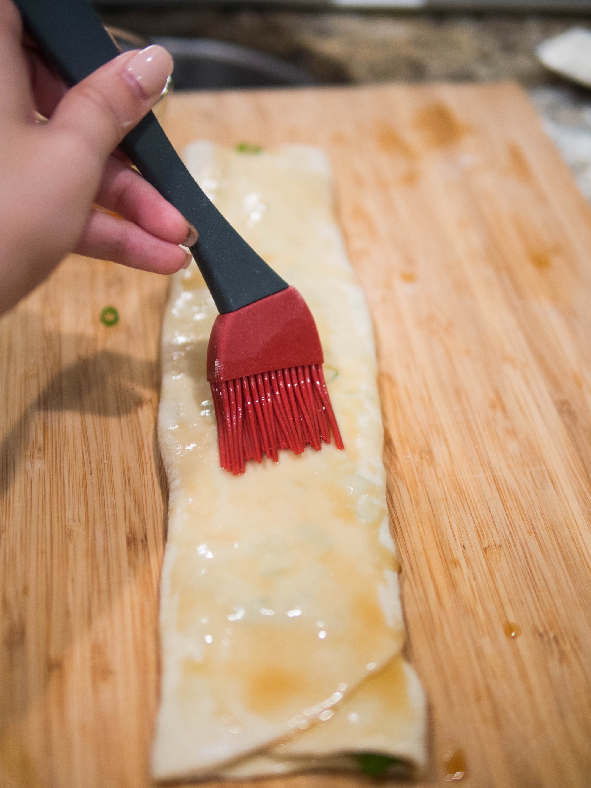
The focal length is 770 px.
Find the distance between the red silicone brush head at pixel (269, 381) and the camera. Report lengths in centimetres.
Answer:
Looking through the camera, the red silicone brush head at pixel (269, 381) is about 27.4 centimetres away.
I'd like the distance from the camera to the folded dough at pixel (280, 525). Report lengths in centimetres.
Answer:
The range from the camera to the folded dough at pixel (280, 525) is 26.0 centimetres.
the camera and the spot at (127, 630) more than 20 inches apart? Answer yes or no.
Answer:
No.
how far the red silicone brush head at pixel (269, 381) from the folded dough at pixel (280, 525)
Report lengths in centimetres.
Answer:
distance from the red silicone brush head at pixel (269, 381) to the folded dough at pixel (280, 525) is roughly 5.1 centimetres
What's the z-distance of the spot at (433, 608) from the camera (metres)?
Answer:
The distance between the lens and the spot at (433, 608) is 0.266 metres.
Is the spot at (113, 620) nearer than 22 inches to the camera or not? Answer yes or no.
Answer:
Yes.
